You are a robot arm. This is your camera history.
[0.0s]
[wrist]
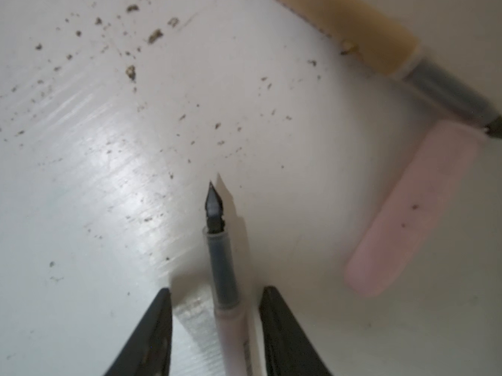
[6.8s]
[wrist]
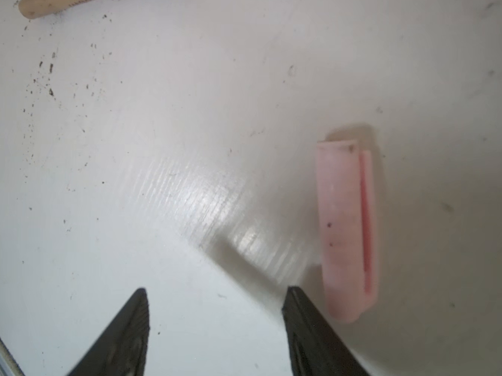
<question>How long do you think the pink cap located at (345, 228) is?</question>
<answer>Probably 6.1 centimeters.</answer>
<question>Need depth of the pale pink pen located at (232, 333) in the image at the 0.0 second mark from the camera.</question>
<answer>9.5 centimeters from the camera.</answer>
